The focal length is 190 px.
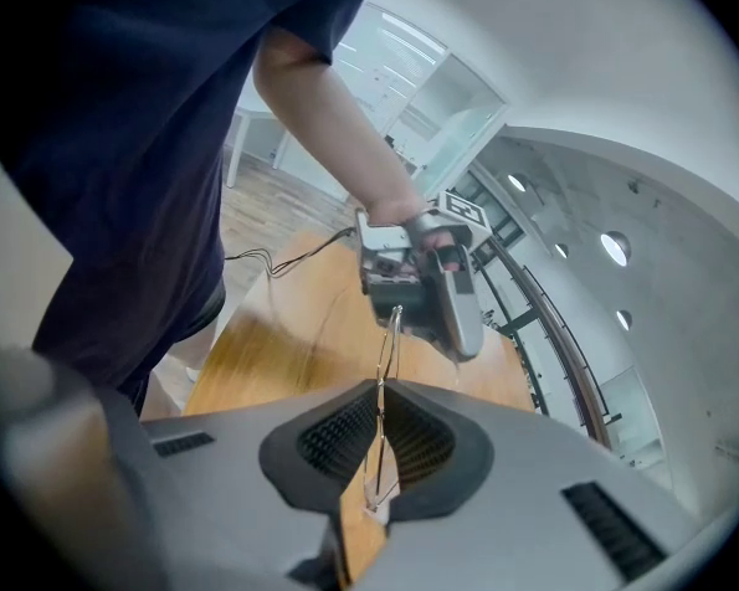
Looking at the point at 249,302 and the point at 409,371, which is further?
the point at 409,371

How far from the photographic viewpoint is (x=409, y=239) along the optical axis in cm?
18.6

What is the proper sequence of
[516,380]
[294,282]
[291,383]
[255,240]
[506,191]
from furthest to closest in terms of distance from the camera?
[506,191] → [255,240] → [516,380] → [294,282] → [291,383]

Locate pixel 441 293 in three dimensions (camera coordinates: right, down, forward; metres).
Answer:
(0.069, -0.002, 0.172)

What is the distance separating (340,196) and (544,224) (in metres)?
5.209

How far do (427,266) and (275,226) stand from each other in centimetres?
186.7

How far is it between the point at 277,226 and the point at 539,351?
7.409m

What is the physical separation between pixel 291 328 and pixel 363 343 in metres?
0.135

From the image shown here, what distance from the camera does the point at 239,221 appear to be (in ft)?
4.742

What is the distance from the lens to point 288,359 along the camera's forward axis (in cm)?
26.6

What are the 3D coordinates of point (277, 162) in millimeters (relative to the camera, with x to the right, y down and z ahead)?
(-1406, -1985, 2315)

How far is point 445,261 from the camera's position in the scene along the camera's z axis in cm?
17.5

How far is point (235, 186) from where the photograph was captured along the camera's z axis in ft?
5.490

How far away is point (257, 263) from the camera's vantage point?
53.53 inches

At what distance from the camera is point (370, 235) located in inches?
7.28

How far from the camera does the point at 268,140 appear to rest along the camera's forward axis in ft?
6.996

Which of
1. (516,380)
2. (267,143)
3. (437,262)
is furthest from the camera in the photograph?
(267,143)

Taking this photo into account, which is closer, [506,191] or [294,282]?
[294,282]

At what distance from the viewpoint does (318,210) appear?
2213mm

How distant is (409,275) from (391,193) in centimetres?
9.9

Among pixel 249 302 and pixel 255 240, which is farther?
pixel 255 240

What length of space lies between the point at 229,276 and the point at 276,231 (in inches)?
25.78

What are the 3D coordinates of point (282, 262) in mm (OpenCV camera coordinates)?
(-179, -67, 366)
